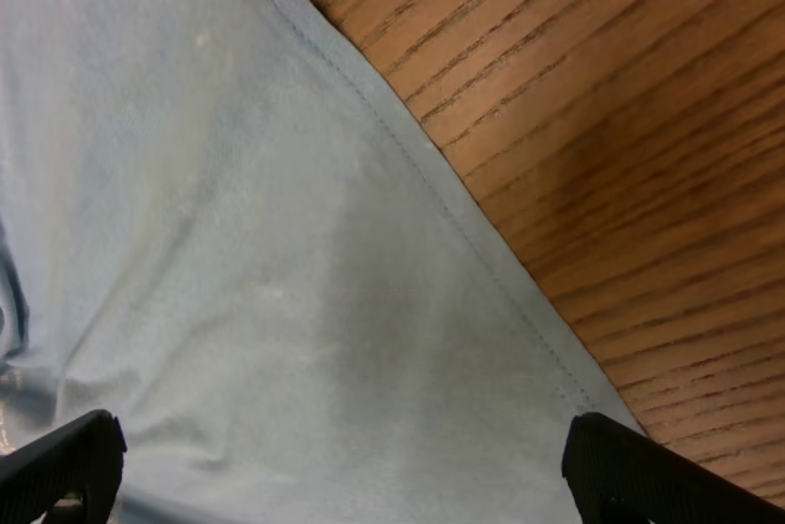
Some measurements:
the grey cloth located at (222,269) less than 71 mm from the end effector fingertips No
